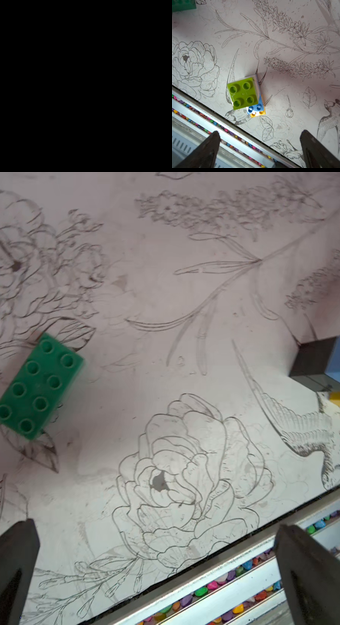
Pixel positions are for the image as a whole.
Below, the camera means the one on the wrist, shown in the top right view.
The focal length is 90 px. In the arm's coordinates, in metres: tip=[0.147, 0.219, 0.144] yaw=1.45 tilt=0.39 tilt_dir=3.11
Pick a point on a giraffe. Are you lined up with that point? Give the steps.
Giraffe: pixel (246, 97)
Going straight down, the gripper lands at: (262, 99)
Error right in the image: about -0.017 m
Error up in the image: about 0.033 m
Image right, in the arm's axes = (cos(yaw), sin(yaw)) = (cos(1.45), sin(1.45)) = (0.121, 0.993)
Image up, in the arm's axes = (-sin(yaw), cos(yaw)) = (-0.993, 0.121)
Move = error right * image right + error up * image up = -0.017 * (0.121, 0.993) + 0.033 * (-0.993, 0.121) = (-0.035, -0.013) m
Goal = tip + move = (0.147, 0.219) + (-0.035, -0.013) = (0.112, 0.206) m
Length of the move = sqrt((-0.035)^2 + (-0.013)^2) = 0.037 m
Lined up (within 0.02 m)? 0.037 >= 0.02, so no
